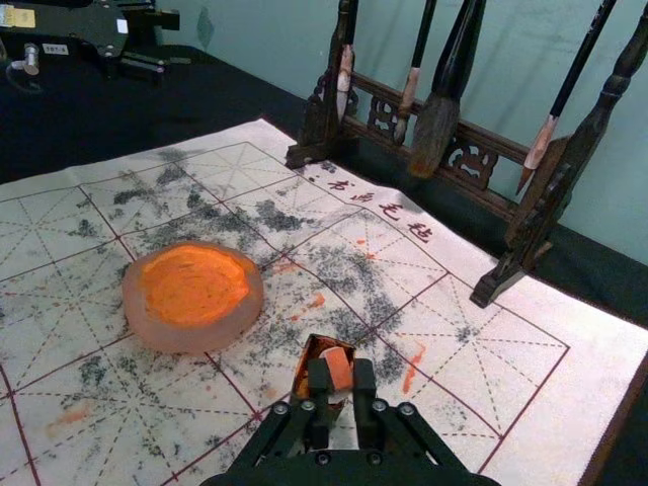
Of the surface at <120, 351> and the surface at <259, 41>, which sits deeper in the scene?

surface at <259, 41>

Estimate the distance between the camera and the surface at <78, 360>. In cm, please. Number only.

24.2

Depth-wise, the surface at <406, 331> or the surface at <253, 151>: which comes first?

surface at <406, 331>

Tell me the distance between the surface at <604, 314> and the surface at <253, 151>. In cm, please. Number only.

38.2

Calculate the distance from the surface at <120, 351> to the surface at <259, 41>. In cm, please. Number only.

57.6

